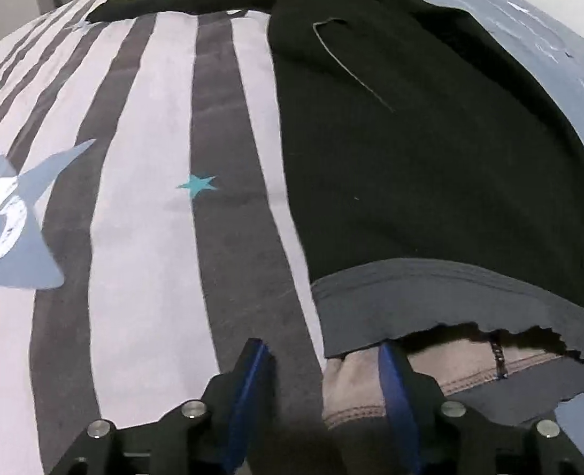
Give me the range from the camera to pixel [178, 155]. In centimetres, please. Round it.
20 centimetres
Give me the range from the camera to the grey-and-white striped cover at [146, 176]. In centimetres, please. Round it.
19 centimetres
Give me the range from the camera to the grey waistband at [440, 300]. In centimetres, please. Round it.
11 centimetres
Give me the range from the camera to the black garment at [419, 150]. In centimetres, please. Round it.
18 centimetres
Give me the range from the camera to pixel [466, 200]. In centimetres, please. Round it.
16 centimetres
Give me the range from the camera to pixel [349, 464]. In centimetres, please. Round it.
11 centimetres
